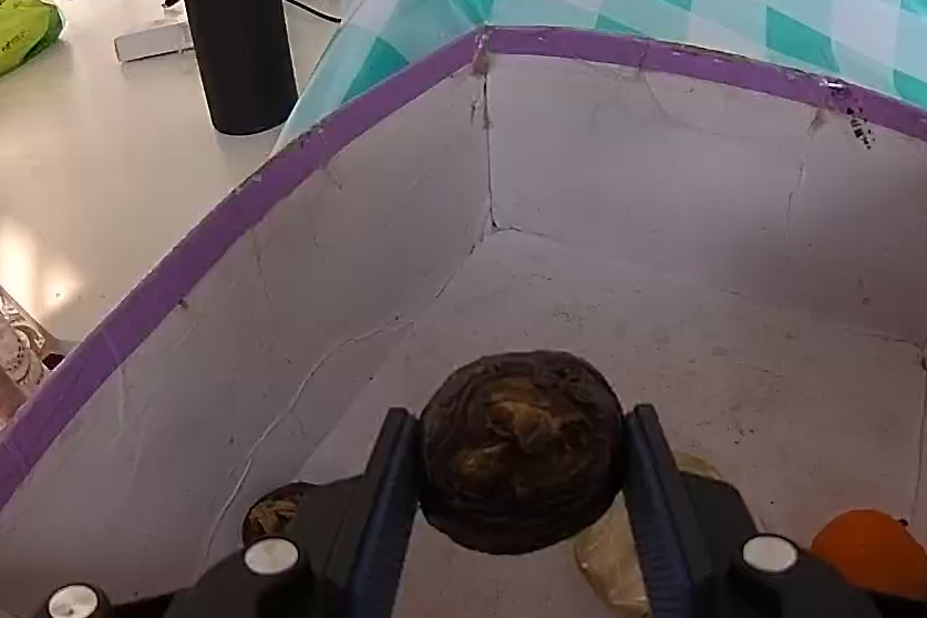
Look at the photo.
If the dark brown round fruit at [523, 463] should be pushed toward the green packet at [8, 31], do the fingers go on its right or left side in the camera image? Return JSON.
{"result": "right"}
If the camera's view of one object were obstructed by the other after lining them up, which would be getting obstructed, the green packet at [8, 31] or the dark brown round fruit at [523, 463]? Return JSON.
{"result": "the green packet"}
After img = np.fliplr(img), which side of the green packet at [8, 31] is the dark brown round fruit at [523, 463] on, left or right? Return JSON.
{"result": "left"}
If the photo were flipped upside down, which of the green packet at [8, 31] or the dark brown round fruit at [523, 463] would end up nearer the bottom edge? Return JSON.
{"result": "the green packet"}
